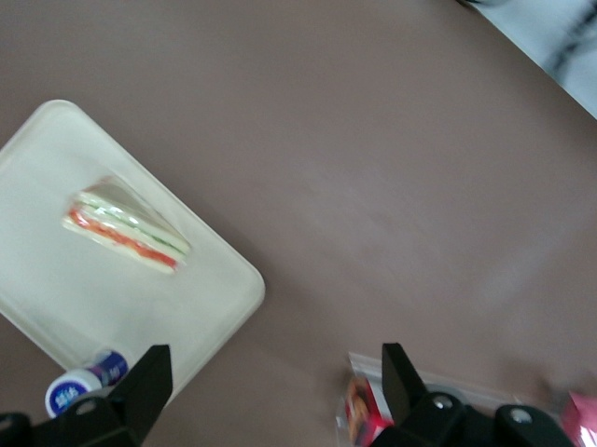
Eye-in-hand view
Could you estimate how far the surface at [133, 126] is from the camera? Its depth is about 471 mm.
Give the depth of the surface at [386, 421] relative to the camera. 369 mm from the camera.
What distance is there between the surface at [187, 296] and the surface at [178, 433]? Approximately 187 mm.
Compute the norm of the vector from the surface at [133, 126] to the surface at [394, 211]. Around 362 mm, point to point.
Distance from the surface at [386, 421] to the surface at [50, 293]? Estimated: 449 mm.
